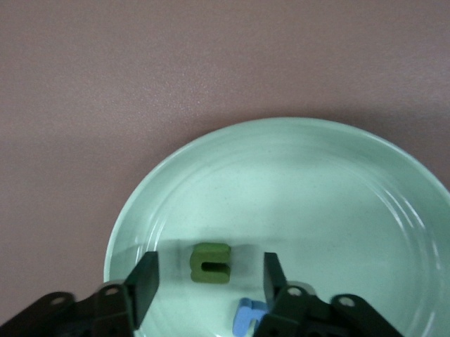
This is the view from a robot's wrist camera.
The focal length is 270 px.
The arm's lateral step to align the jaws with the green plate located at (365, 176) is 8.6 cm right.
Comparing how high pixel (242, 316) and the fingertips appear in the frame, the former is lower.
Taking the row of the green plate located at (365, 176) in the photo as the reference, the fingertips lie below it.
